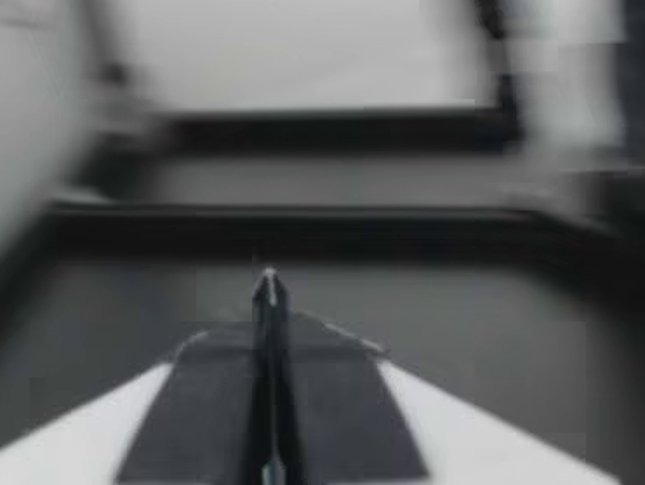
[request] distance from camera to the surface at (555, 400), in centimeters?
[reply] Close to 51.7cm.
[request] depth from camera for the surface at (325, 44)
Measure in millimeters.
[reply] Somewhere near 897mm.
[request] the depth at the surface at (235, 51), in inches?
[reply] Approximately 35.2in.
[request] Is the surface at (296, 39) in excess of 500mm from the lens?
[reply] Yes.
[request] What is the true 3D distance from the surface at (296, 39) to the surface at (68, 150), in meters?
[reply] About 0.209m apart.
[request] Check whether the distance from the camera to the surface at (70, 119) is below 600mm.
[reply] No.
